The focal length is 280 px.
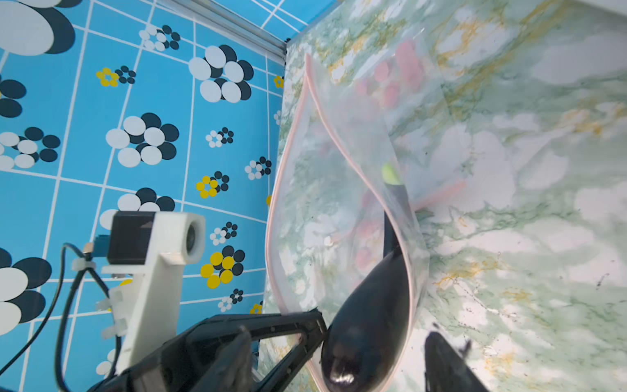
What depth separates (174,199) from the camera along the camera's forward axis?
589 millimetres

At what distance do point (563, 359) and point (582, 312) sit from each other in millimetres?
40

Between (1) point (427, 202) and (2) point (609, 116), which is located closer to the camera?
(2) point (609, 116)

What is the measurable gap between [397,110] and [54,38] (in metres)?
0.58

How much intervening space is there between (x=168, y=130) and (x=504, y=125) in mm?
588

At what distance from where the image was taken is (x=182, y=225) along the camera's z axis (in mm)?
175

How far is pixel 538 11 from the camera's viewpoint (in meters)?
0.26

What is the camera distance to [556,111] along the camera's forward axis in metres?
0.24

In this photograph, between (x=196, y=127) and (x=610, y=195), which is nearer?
(x=610, y=195)

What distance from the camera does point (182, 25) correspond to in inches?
23.55

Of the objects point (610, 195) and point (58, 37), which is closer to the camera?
point (610, 195)

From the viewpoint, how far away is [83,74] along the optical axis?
506mm

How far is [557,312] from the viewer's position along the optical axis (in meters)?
0.22

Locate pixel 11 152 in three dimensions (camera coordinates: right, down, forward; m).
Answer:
(-0.465, -0.062, 0.456)

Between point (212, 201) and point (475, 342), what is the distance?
547mm

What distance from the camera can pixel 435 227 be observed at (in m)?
0.32

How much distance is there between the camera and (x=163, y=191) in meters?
0.58

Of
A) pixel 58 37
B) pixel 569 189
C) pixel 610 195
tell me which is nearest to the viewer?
pixel 610 195

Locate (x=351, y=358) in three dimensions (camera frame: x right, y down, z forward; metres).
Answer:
(0.021, 0.081, 0.147)

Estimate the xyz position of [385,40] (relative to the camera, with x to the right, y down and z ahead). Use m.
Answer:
(0.113, -0.227, 0.420)

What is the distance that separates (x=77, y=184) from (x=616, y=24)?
0.73 metres

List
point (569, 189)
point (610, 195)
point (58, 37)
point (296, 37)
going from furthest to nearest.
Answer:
point (296, 37)
point (58, 37)
point (569, 189)
point (610, 195)

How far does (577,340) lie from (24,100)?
2.484 feet
